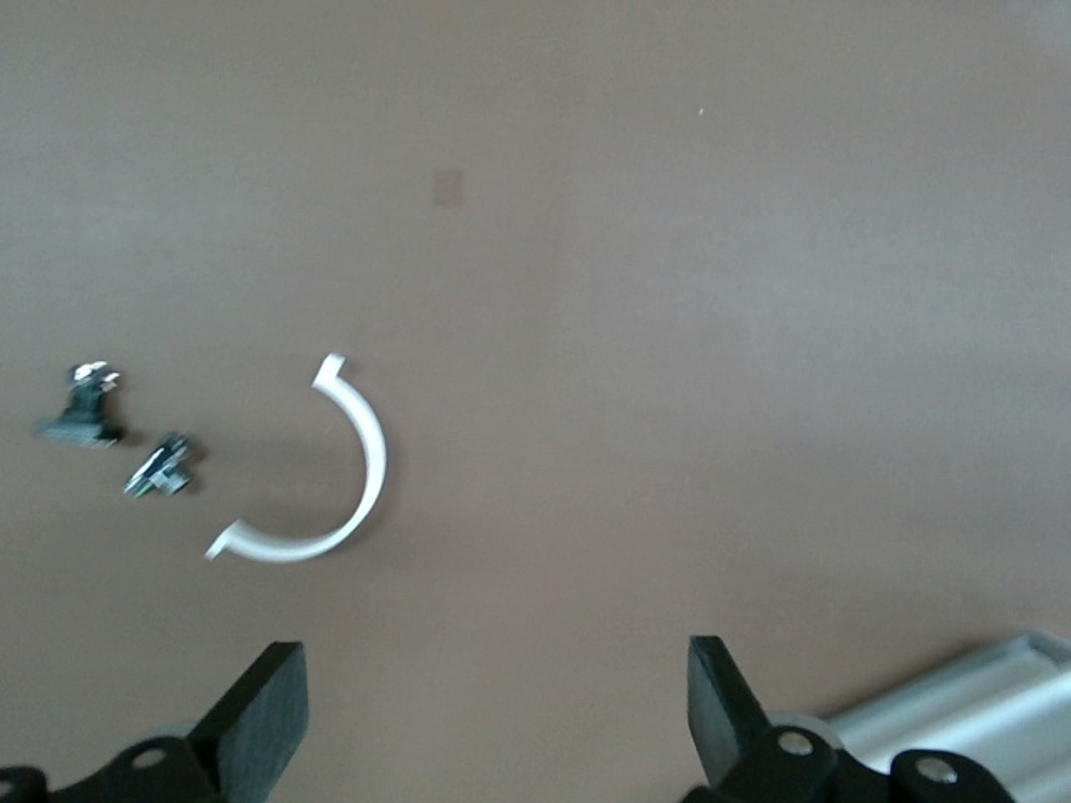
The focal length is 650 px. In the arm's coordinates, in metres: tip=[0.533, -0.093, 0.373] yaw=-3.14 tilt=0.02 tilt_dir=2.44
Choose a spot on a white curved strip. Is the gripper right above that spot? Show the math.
White curved strip: at (243, 539)
Going straight down, the gripper lands at: (521, 436)
Gap right in the image ≈ -0.231 m
Gap up in the image ≈ -0.078 m
Image right, in the arm's axes = (cos(yaw), sin(yaw)) = (cos(-3.14), sin(-3.14)) = (-1.000, -0.002)
Image up, in the arm's axes = (-sin(yaw), cos(yaw)) = (0.002, -1.000)
Move = gap right × image right + gap up × image up = -0.231 × (-1.000, -0.002) + (-0.078) × (0.002, -1.000) = (0.231, 0.078) m
New position = tip + move = (0.533, -0.093) + (0.231, 0.078) = (0.764, -0.015) m
Length of the move = √(0.231² + 0.078²) = 0.244 m
Lined up (within 0.02 m)? 0.244 ≥ 0.02, so no
